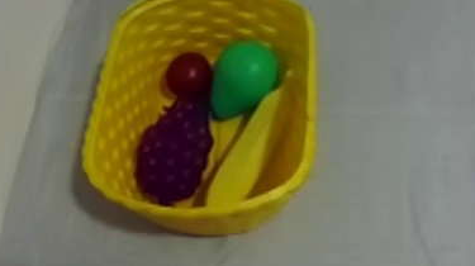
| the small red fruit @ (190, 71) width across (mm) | 46 |
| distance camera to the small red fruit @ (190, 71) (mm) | 485 |
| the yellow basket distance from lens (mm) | 473 |
